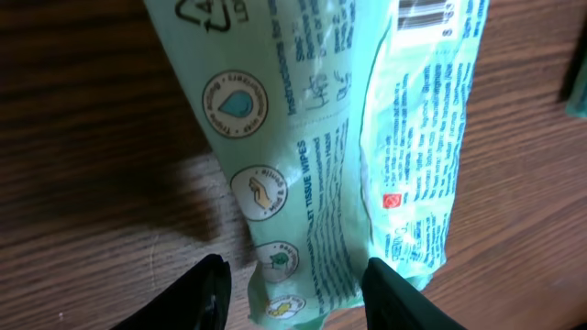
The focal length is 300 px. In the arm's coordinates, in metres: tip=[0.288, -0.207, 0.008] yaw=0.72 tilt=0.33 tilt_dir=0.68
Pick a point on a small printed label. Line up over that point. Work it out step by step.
Small printed label: pixel (235, 95)
Going straight down, the gripper lands at: (291, 271)
Offset right in the image ≈ -0.014 m
Offset up in the image ≈ 0.059 m
Image right, in the arm's axes = (cos(yaw), sin(yaw)) = (cos(0.72), sin(0.72)) = (0.752, 0.659)
Image up, in the arm's axes = (-sin(yaw), cos(yaw)) = (-0.659, 0.752)
Move = offset right · image right + offset up · image up = -0.014 · (0.752, 0.659) + 0.059 · (-0.659, 0.752) = (-0.049, 0.035) m
Goal = tip + move = (0.288, -0.207) + (-0.049, 0.035) = (0.239, -0.172) m
Length of the move = √((-0.049)² + 0.035²) = 0.060 m
Lined up already (within 0.02 m)? 0.060 ≥ 0.02, so no
